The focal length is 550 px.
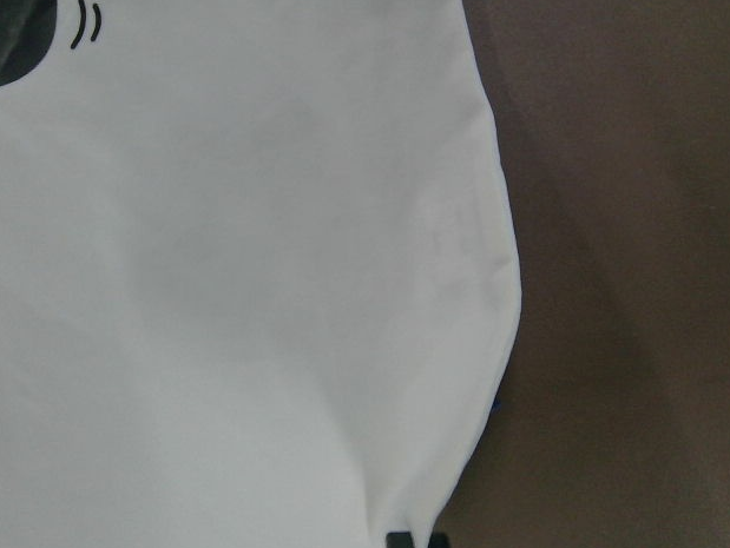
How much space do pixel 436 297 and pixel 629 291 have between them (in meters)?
0.069

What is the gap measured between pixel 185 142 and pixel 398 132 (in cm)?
9.0

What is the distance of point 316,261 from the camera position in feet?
0.716

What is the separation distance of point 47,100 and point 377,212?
158 millimetres

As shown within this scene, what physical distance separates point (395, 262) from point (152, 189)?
10.9 centimetres

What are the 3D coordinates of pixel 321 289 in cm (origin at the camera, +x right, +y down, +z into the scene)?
(-1.7, 0.6, 21.8)

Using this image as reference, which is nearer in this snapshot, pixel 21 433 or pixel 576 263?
pixel 576 263

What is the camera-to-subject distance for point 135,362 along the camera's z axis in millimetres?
232

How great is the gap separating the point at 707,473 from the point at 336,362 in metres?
0.139

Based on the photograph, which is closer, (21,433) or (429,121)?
(429,121)

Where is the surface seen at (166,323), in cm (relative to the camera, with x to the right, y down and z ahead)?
(-8.3, 2.1, 23.0)

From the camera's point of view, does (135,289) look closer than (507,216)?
No

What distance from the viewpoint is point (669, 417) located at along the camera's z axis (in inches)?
7.65

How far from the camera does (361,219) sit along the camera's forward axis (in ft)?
0.705

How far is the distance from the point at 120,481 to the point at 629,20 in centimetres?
27.2

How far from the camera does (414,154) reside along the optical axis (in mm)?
211

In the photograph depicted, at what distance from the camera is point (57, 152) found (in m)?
0.242

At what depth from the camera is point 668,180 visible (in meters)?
0.196

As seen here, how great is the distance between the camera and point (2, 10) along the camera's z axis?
24.5cm

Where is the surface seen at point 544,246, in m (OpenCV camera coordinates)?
(0.067, -0.010, 0.203)

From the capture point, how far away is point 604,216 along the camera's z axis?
19.9 centimetres
